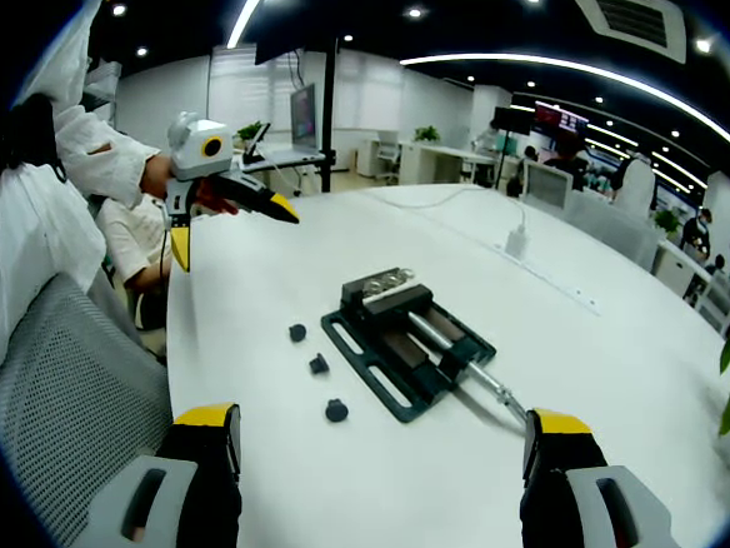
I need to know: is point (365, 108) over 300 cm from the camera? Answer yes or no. yes
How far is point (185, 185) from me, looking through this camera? Along the camera's viewing axis, point (185, 185) is 25.0 cm out.
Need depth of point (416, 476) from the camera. The estimated depth of point (416, 476) from the camera is 15.0 cm.
